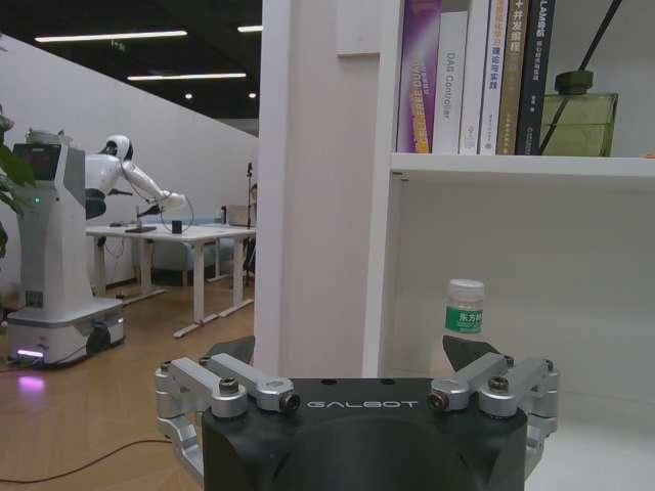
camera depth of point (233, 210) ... 15.6 feet
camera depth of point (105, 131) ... 13.5 feet
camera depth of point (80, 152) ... 7.7 feet
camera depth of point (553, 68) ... 2.0 feet
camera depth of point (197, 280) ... 10.2 feet
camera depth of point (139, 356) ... 8.5 feet
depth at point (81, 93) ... 12.6 feet
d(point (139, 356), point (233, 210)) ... 8.1 feet
